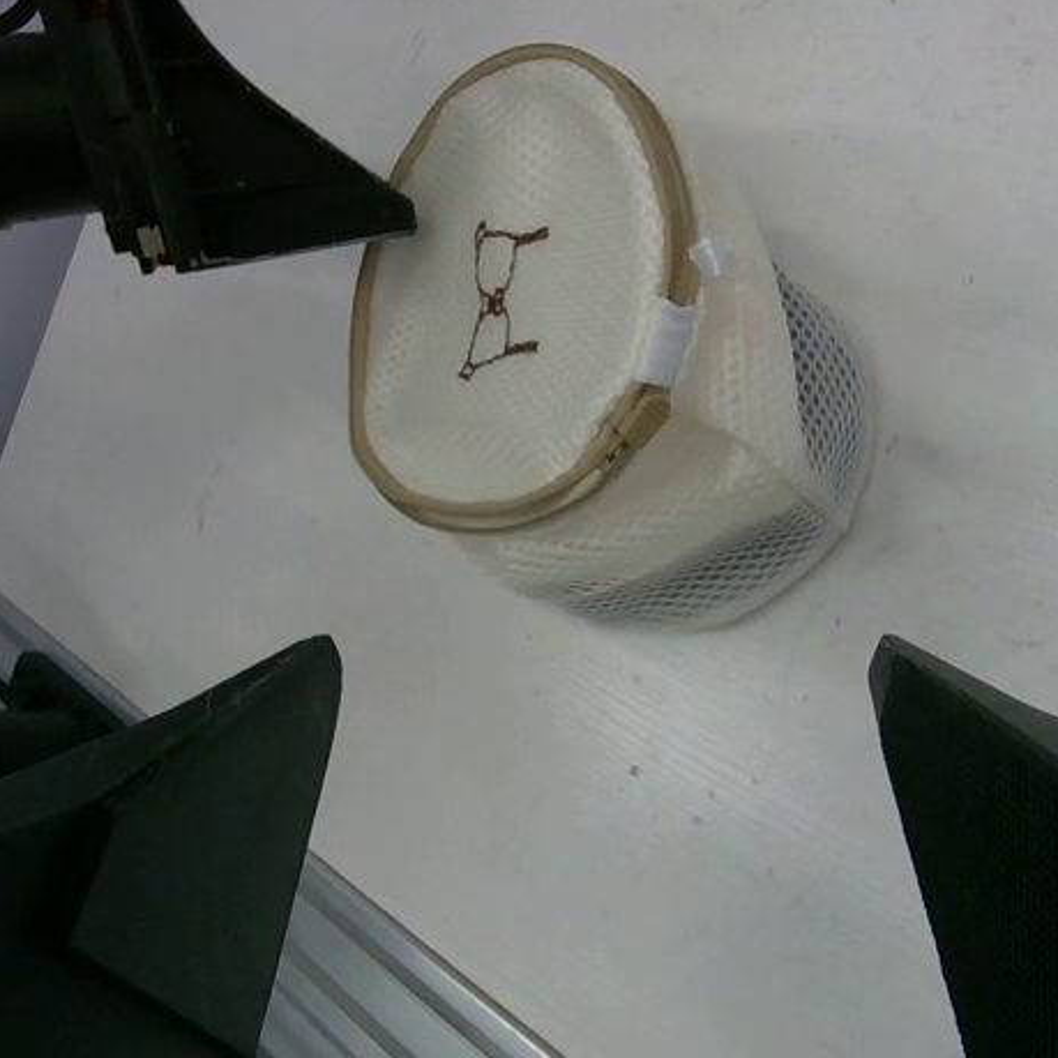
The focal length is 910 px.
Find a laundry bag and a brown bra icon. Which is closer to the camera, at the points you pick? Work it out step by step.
Laundry bag: at (600, 395), depth ≈ 26.2 cm
Brown bra icon: at (499, 250), depth ≈ 30.6 cm
Compare the depths: 26.2 < 30.6
Answer: laundry bag
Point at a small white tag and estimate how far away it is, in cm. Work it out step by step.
Pixel: (671, 330)
Edges: (654, 384), (680, 305)
Span in the image = √((680 − 654)² + (384 − 305)²) = 83 px
Physical span ≈ 2.3 cm
Distance = focal length × physical span / span in the image = 910 × 2.3 / 83 = 25.2 cm
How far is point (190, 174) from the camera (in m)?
0.29
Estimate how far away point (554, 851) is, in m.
0.37
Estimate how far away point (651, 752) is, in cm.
35.7
